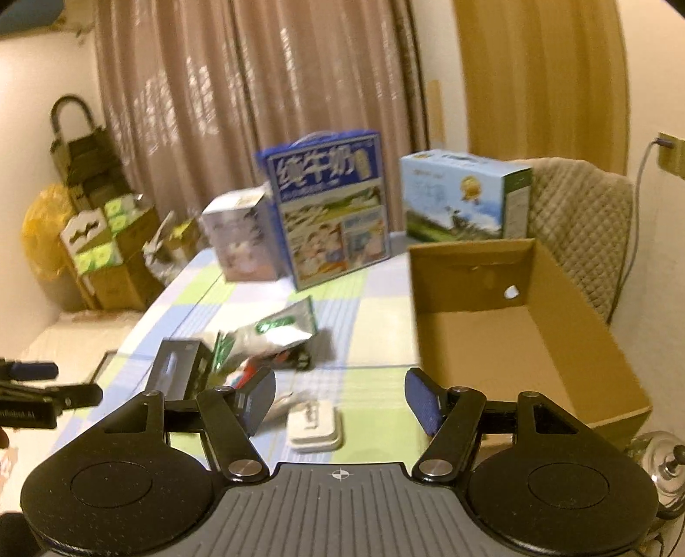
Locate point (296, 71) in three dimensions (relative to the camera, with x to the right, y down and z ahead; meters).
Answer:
(-0.217, -0.996, 1.329)

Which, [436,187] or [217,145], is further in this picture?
[217,145]

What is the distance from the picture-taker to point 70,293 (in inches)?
50.96

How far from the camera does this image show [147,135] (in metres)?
1.549

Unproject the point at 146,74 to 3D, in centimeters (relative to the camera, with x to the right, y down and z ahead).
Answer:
(-110.6, -118.7, 133.3)

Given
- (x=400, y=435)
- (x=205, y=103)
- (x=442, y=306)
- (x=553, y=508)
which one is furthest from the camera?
(x=205, y=103)

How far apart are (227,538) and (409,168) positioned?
0.735 meters

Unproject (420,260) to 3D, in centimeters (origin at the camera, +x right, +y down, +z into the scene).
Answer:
(11.7, -2.7, 48.2)

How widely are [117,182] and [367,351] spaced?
205.9 centimetres

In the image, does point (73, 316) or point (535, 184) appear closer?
point (535, 184)

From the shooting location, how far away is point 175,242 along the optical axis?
1209 mm

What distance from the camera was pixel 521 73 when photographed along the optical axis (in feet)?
1.862

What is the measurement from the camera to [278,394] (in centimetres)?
43.1

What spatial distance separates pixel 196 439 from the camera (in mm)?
347

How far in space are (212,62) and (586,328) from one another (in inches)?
71.38

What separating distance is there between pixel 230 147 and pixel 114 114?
3.004 ft

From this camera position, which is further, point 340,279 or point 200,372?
point 340,279

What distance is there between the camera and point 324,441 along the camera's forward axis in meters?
0.342

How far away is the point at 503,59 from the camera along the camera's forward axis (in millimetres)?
560

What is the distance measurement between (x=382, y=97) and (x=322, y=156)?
1036 millimetres

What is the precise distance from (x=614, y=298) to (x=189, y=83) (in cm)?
206.5

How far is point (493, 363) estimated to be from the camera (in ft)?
1.363

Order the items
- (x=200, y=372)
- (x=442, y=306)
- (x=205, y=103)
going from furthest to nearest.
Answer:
(x=205, y=103) > (x=442, y=306) > (x=200, y=372)
